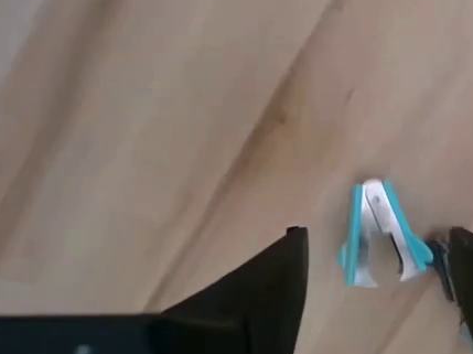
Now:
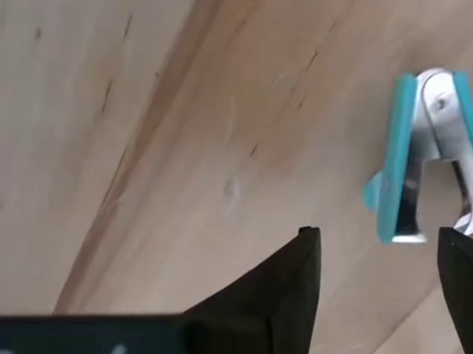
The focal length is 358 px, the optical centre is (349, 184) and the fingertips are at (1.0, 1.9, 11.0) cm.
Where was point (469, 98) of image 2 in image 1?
[393, 195]
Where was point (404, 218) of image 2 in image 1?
[359, 268]
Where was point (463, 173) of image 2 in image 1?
[396, 242]
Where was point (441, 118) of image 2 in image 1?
[378, 207]
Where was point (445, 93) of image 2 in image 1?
[379, 193]
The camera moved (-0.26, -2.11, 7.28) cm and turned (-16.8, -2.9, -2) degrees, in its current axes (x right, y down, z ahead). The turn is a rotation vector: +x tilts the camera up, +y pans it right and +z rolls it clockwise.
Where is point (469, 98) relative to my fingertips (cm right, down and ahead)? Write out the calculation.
In image 1: (393, 195)
Lens distortion: small
Without the rotation = (393, 195) rotated by (16.8, 2.9, 2) degrees = (415, 89)
Disparity in x = 415 - 469 = -54 px
Pixels from centre = 415 - 349 = 66 px
Depth = (focal length * move right - pixels from centre * move ahead) / disparity = (358 * (-0.26) - 66 * 7.28) / (-54) = (-93.08 - 480.48) / (-54) = -573.56 / (-54) = 10.6 cm
Right of the camera = (x - centre x) * depth / focal length = (469 - 349) * 10.6 / 358 = 3.6 cm
Down from the camera = (y - centre y) * depth / focal length = (98 - 184) * 10.6 / 358 = -2.5 cm
Offset = (right, down, depth) - fingertips = (3.6, -2.5, 10.6) - (1.0, 1.9, 11.0) = (2.6, -4.4, -0.4) cm
Would closing now pinch that exact spot? no
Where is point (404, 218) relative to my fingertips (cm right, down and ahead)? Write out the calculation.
In image 1: (359, 268)
Lens distortion: small
Without the rotation = (359, 268) rotated by (16.8, 2.9, 2) degrees = (376, 162)
Disparity in y = 162 - 218 = -56 px
Pixels from centre = 162 - 184 = -22 px
Depth = (focal length * move down - pixels from centre * move ahead) / disparity = (358 * (-2.11) - (-22) * 7.28) / (-56) = (-755.38 - (-160.16)) / (-56) = -595.22 / (-56) = 10.6 cm
Right of the camera = (x - centre x) * depth / focal length = (404 - 349) * 10.6 / 358 = 1.6 cm
Down from the camera = (y - centre y) * depth / focal length = (218 - 184) * 10.6 / 358 = 1.0 cm
Offset = (right, down, depth) - fingertips = (1.6, 1.0, 10.6) - (1.0, 1.9, 11.0) = (0.6, -0.9, -0.4) cm
Would closing now pinch that exact spot? yes
